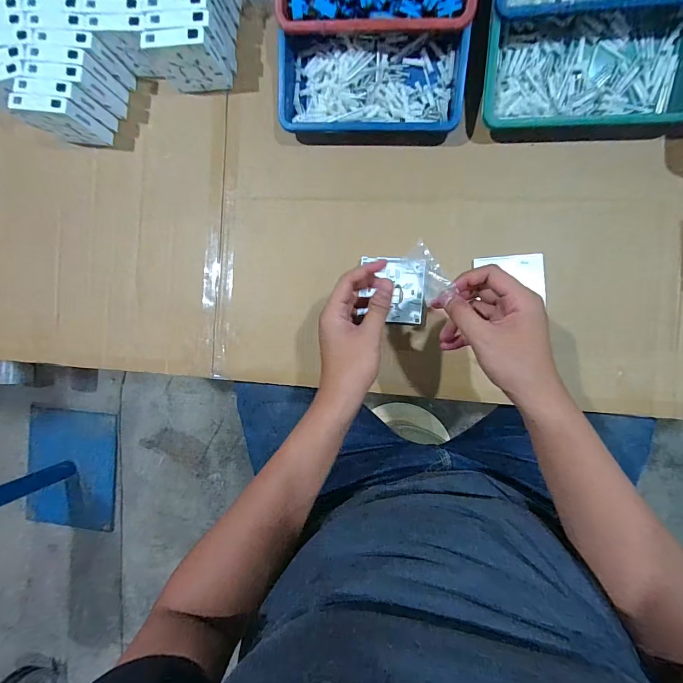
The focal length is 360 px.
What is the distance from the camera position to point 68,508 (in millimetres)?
1407

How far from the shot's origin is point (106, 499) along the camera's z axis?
1393 millimetres

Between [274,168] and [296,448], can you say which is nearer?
[296,448]

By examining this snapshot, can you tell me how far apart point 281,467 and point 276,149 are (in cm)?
43.7

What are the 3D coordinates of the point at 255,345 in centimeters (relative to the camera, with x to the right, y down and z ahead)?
(-12.7, 0.6, 53.9)

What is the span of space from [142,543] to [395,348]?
4.624 ft

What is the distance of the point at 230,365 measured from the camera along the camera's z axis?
0.545 m

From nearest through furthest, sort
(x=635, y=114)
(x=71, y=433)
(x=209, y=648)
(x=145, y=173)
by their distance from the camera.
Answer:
(x=209, y=648) < (x=635, y=114) < (x=145, y=173) < (x=71, y=433)

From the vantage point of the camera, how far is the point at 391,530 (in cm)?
32.2

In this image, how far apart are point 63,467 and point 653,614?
1.735m

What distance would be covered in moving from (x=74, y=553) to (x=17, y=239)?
1.424m

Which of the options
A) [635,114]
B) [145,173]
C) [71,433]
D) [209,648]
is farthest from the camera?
[71,433]

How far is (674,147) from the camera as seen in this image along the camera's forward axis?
45.1cm

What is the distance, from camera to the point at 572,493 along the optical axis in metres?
0.323

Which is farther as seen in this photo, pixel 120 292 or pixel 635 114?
pixel 120 292

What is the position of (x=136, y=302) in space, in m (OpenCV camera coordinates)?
(-0.319, -0.060, 0.565)

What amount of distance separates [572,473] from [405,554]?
6.43 inches

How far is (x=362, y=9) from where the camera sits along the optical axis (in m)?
0.438

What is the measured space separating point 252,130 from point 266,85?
0.219ft

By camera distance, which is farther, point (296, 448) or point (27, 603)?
point (27, 603)

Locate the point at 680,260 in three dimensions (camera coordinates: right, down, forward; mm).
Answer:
(421, -100, 451)

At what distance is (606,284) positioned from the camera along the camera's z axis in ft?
1.519

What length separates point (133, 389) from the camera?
1391mm
